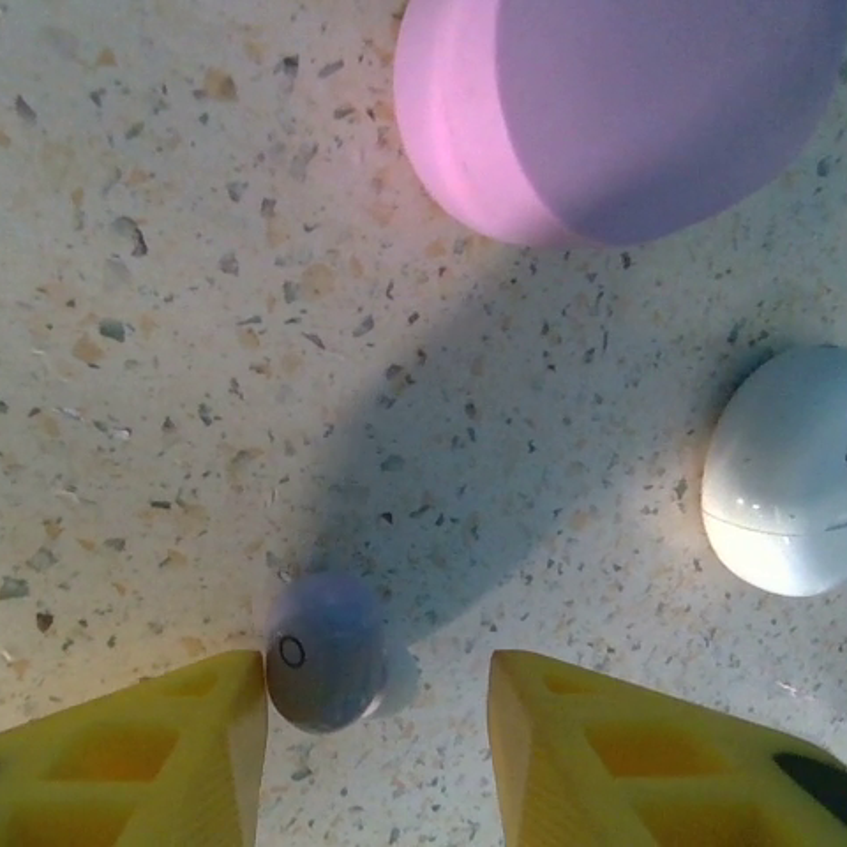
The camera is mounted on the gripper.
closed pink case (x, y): (x=613, y=106)
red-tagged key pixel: Not in this picture.
